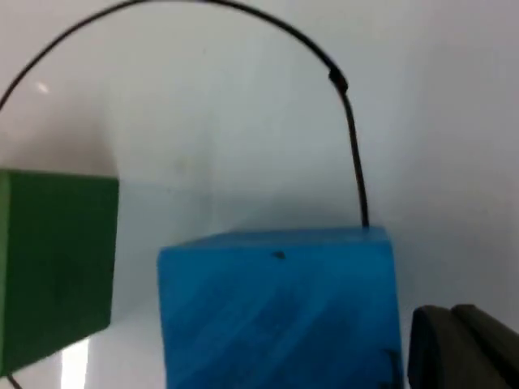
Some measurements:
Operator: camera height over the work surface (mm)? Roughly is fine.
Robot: It's 155 mm up.
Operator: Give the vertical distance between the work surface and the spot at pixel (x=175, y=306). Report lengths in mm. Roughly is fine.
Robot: It's 48 mm up.
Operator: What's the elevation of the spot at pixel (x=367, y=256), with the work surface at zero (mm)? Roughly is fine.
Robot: It's 47 mm up.
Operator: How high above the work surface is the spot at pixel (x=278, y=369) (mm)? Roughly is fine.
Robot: Its height is 48 mm.
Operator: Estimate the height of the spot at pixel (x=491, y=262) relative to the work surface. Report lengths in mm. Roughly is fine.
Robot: It's 0 mm up.
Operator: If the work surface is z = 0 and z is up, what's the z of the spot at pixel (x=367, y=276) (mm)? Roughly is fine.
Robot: Its height is 47 mm.
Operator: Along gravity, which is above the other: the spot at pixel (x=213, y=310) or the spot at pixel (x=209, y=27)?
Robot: It's the spot at pixel (x=213, y=310).
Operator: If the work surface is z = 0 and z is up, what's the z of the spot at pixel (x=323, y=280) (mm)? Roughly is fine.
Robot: It's 48 mm up.
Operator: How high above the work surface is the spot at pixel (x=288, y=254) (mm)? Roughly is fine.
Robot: Its height is 48 mm.
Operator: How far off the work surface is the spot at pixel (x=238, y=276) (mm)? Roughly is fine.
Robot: It's 48 mm up.
